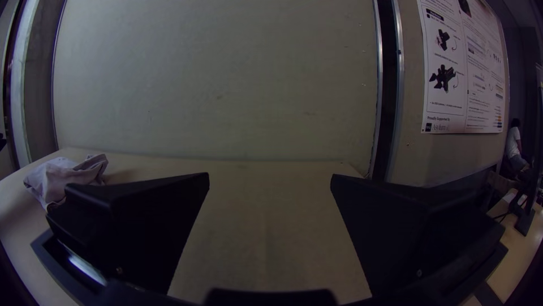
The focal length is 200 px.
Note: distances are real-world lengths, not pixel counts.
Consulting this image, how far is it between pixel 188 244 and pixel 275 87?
44.6 cm

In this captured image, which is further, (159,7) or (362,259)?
(159,7)

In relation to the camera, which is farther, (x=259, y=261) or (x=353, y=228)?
(x=259, y=261)

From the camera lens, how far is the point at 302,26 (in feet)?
1.67

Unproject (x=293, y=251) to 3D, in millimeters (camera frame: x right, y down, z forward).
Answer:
(31, 165, 224)

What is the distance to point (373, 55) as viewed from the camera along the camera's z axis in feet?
1.73

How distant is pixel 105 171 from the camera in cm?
38.3

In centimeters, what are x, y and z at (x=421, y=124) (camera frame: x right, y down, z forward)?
(55.9, -1.6, 56.0)

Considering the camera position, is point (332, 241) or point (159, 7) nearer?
point (332, 241)

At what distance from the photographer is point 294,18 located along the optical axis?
1.660 ft

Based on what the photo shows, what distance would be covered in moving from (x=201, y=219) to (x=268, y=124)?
339 mm

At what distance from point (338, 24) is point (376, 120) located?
1.072 ft

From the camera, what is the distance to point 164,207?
0.204 feet

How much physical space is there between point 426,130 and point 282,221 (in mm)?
654

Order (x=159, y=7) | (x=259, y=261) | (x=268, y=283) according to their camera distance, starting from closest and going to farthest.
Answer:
(x=268, y=283), (x=259, y=261), (x=159, y=7)

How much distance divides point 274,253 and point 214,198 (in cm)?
17.4

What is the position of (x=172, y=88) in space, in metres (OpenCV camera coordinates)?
(-0.301, -0.125, 0.537)

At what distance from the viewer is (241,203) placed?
0.34 meters

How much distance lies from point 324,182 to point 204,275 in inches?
13.05

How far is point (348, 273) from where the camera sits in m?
0.17

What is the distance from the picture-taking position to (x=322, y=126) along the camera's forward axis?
0.56 metres

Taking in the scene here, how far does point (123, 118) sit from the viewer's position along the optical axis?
0.55m

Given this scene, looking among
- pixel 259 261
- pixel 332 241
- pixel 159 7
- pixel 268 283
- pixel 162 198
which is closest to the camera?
pixel 162 198
